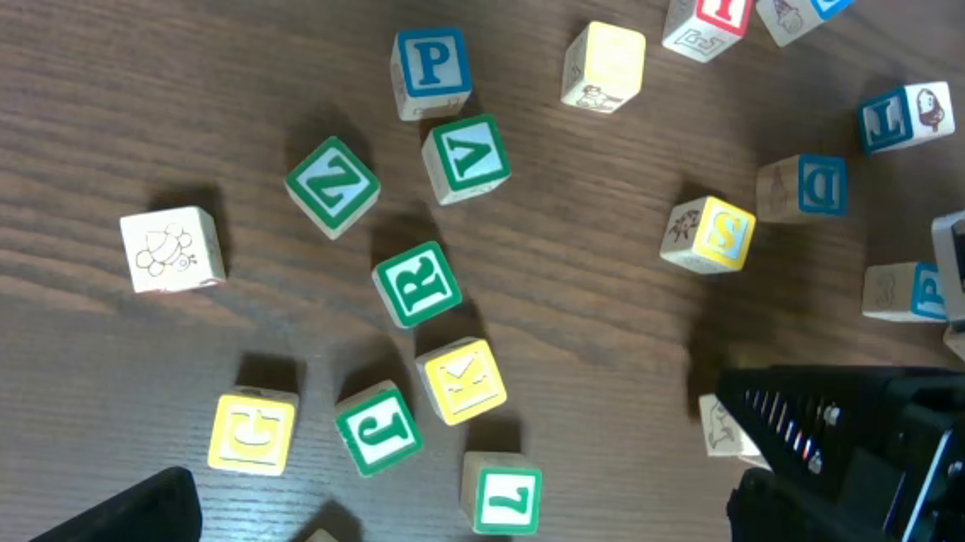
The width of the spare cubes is 32 millimeters.
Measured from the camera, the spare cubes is 240 millimeters away.
